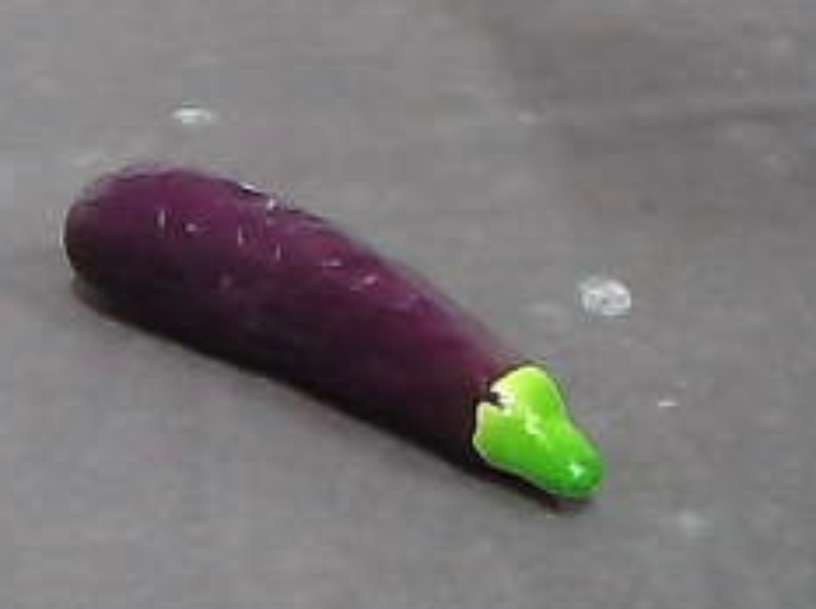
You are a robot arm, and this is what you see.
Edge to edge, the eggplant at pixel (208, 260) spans 3.8 centimetres.
